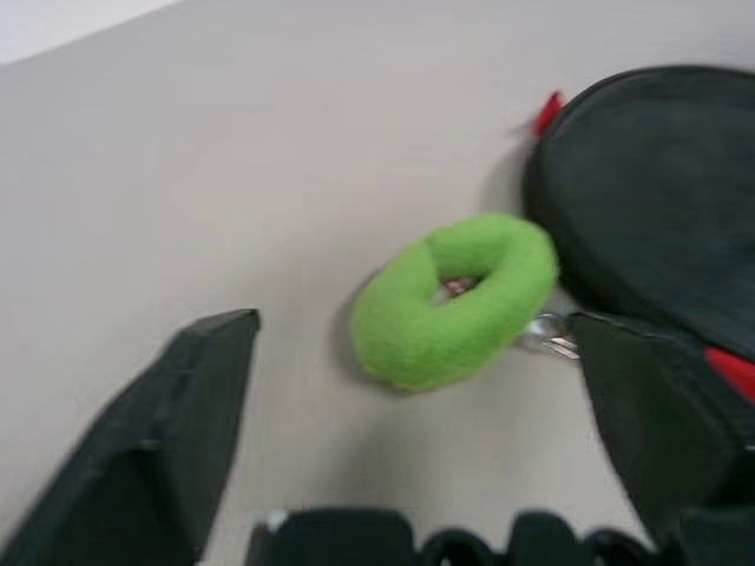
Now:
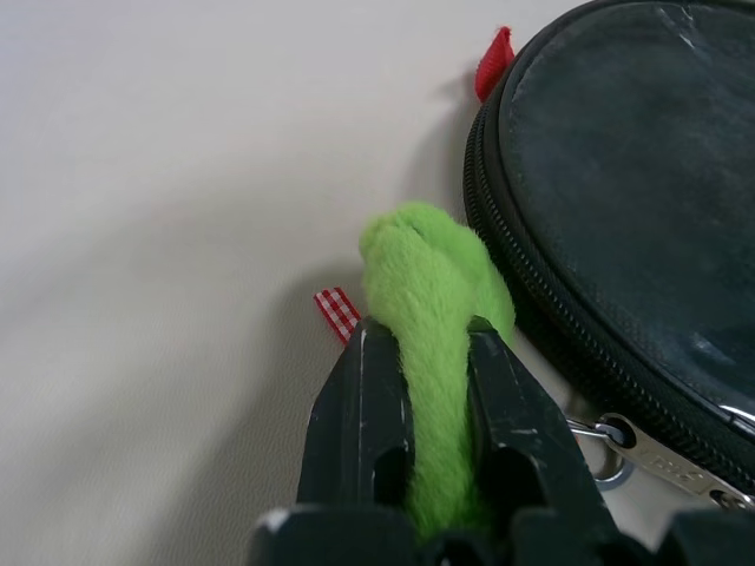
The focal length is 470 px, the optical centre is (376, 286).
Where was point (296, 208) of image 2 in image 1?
[412, 201]
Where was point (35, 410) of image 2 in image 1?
[265, 298]
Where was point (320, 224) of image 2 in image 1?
[427, 210]
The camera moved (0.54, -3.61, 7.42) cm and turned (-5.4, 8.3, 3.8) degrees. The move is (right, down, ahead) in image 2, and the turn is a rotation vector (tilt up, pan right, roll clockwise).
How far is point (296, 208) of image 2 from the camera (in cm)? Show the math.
Match in image 1: (412, 201)
Lens distortion: small
Without the rotation = (412, 201) rotated by (5.4, -8.3, -3.8) degrees = (336, 154)
Disparity in y = 154 - 208 = -54 px
Pixels from centre = 154 - 286 = -132 px
Depth = (focal length * move down - pixels from centre * move ahead) / disparity = (470 * (-3.61) - (-132) * 7.42) / (-54) = (-1696.7 - (-979.44)) / (-54) = -717.26 / (-54) = 13.3 cm
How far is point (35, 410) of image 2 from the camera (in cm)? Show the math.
Match in image 1: (265, 298)
Lens distortion: small
Without the rotation = (265, 298) rotated by (5.4, -8.3, -3.8) degrees = (189, 263)
Disparity in x = 189 - 35 = 154 px
Pixels from centre = 189 - 376 = -187 px
Depth = (focal length * move right - pixels from centre * move ahead) / disparity = (470 * 0.54 - (-187) * 7.42) / 154 = (253.8 - (-1387.54)) / 154 = 1641.34 / 154 = 10.7 cm
